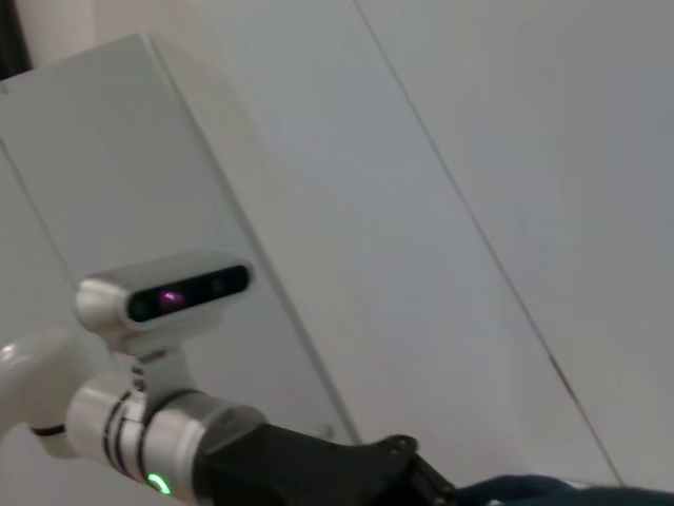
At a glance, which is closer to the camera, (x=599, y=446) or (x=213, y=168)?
(x=599, y=446)

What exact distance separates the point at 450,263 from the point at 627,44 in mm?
306

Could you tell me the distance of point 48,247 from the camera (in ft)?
3.666

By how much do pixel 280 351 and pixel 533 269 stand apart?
69.6 cm

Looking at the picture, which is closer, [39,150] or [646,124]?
[646,124]

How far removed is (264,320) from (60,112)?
0.530m

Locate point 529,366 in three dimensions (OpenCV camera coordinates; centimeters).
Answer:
(17.7, 10.7, 61.2)

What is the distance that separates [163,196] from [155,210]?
3.0 centimetres

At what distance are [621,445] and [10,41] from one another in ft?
9.164

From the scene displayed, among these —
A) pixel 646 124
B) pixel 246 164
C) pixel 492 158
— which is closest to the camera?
pixel 646 124

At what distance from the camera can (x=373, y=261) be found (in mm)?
799

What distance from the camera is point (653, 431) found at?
50.7 centimetres

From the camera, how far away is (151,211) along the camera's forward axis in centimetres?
116.1

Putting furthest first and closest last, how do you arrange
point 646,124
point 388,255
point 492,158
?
1. point 388,255
2. point 492,158
3. point 646,124

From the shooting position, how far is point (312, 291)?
104.0cm

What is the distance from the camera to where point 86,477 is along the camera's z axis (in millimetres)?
1070

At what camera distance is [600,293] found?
1.603ft

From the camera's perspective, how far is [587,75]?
41.3 centimetres

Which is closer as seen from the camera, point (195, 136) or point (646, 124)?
point (646, 124)

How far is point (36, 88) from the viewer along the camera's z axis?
3.840ft

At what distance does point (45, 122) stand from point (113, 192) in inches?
6.89

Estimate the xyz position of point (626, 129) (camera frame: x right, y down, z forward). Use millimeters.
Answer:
(177, -79, 405)

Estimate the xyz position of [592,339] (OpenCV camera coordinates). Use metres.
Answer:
(0.201, 0.069, 0.520)
